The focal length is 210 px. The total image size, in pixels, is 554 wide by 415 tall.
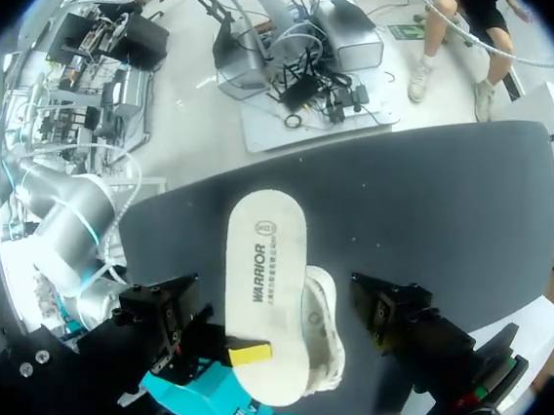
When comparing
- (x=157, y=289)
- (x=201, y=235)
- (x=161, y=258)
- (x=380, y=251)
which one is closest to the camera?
(x=157, y=289)

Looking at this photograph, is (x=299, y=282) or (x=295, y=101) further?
(x=295, y=101)

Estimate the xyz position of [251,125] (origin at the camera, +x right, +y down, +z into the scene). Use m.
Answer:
(-0.134, -0.431, 1.015)

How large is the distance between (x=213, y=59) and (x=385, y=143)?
1471mm

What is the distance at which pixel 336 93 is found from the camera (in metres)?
0.812

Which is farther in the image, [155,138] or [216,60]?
[155,138]

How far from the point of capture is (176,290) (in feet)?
0.253

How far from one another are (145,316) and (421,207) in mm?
316

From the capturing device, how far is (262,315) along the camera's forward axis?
163 millimetres

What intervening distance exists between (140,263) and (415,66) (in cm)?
147.0

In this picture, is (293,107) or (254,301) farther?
(293,107)

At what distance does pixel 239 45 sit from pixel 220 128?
54.0 centimetres

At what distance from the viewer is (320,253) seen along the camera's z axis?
300mm

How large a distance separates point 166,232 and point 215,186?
0.587ft

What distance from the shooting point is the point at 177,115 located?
130.6 centimetres

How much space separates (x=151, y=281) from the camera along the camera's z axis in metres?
0.466

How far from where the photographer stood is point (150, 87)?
1.390 m

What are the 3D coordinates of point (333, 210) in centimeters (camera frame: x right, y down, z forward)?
(8.0, 0.5, 28.8)

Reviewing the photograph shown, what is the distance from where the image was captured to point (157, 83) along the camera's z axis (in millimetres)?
1380

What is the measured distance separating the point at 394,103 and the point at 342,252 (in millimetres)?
872

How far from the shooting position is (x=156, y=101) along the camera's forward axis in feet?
4.552

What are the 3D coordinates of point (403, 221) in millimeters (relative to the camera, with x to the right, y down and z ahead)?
(179, 20, 253)

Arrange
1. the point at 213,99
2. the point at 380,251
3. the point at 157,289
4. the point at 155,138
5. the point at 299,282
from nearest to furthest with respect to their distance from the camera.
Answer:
1. the point at 157,289
2. the point at 299,282
3. the point at 380,251
4. the point at 213,99
5. the point at 155,138
